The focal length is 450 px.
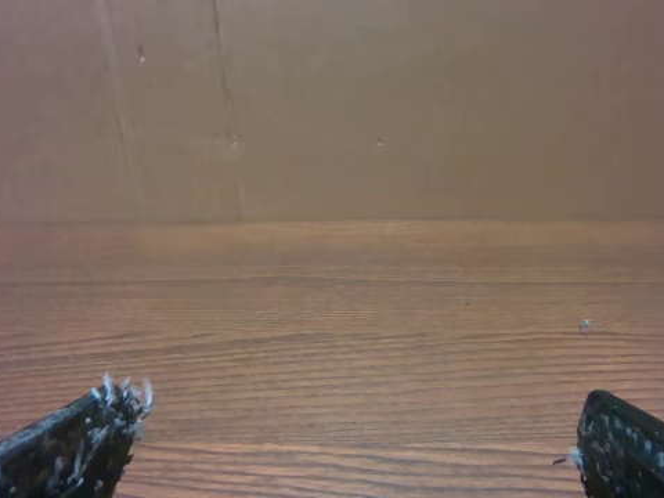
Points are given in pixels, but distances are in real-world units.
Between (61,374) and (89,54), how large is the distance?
402 millimetres

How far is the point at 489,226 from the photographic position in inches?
23.58

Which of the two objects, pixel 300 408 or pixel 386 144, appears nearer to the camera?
pixel 300 408

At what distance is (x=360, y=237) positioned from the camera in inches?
23.29

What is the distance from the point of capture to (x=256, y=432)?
0.317 metres

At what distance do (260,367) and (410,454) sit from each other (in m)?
0.144

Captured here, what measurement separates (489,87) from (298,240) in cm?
31.2

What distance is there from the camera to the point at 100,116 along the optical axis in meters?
0.610

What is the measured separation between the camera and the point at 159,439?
12.49 inches

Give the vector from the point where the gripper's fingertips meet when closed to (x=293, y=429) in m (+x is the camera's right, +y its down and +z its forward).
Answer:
(-0.032, 0.092, 0.222)

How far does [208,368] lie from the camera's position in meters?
0.380

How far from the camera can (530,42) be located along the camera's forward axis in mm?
527

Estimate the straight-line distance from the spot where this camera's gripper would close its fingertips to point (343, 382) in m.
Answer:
0.268

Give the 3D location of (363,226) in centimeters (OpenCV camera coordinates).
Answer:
(4.4, -3.1, 61.9)

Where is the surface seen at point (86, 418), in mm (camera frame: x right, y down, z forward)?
(-42, 29, 80)

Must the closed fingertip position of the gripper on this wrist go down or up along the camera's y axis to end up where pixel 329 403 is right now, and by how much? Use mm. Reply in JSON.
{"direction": "down", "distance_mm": 80}

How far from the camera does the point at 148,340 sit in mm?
418

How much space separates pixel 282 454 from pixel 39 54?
57.7cm

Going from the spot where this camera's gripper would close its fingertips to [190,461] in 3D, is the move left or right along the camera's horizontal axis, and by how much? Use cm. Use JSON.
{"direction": "left", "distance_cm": 9.8}

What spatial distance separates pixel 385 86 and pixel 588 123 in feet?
0.890

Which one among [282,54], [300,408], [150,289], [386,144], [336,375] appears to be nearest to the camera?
[300,408]

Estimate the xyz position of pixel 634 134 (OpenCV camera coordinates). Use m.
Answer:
(0.401, -0.151, 0.564)

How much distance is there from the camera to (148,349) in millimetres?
408

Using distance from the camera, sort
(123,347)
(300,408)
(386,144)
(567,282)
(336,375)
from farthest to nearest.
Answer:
(386,144), (567,282), (123,347), (336,375), (300,408)

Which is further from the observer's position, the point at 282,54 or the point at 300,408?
the point at 282,54

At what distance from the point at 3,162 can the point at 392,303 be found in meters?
0.579

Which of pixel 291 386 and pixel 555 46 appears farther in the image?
pixel 555 46
